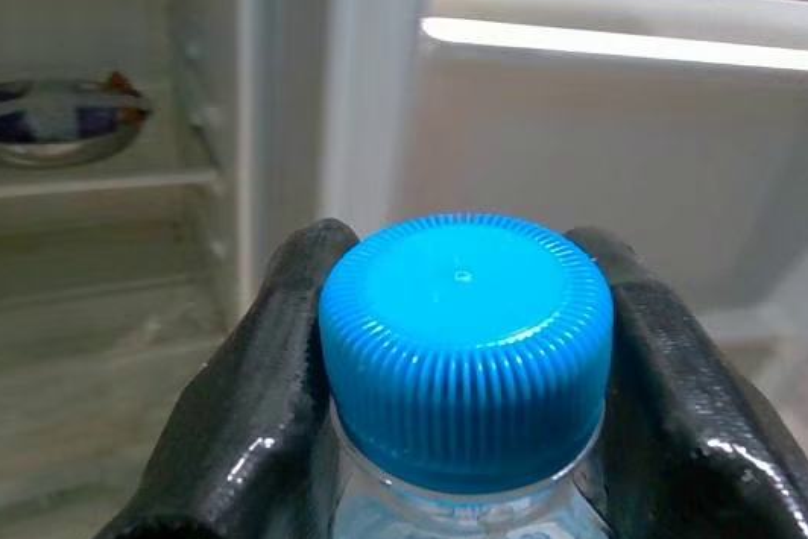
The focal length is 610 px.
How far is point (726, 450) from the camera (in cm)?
5.6
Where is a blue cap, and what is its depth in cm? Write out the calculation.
Position in the image: (467, 324)
Edges: (324, 353), (609, 353)
Span in pixels = 609 - 324 = 285 px
Actual span ≈ 3.1 cm
Distance = focal length * actual span / span in pixels = 610 * 3.1 / 285 = 6.6 cm
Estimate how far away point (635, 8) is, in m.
0.302
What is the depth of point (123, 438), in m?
0.628
